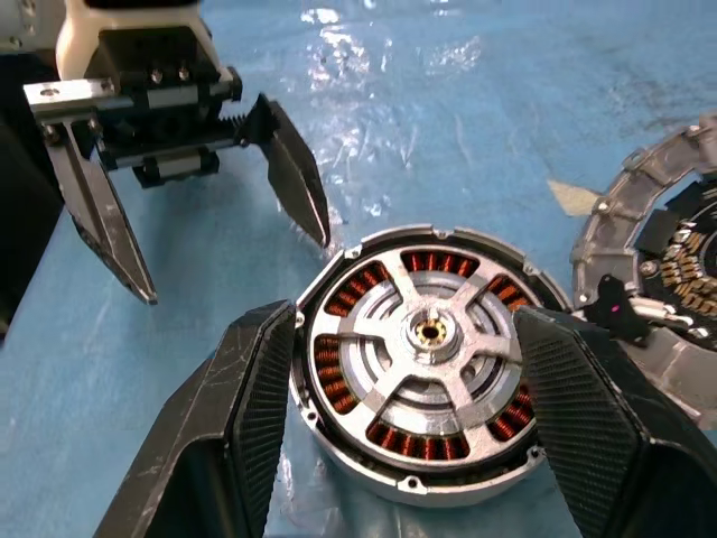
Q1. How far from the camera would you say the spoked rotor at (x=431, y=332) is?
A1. 14.2 centimetres

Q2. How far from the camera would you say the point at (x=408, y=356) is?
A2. 13.6 centimetres

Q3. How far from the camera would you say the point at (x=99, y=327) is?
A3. 20.2 centimetres

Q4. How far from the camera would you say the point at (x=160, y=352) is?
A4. 19.0 centimetres

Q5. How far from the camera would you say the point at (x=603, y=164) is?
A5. 22.7 centimetres

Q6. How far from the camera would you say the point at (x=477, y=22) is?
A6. 33.4 centimetres

